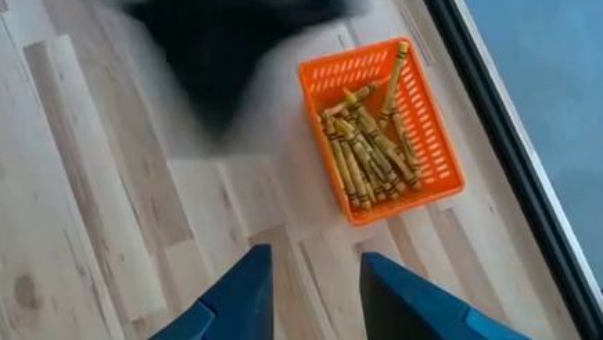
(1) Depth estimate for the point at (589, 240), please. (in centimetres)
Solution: 145.9 centimetres
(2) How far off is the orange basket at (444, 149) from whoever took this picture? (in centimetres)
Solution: 42.0 centimetres
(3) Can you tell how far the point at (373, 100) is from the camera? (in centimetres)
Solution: 46.4 centimetres
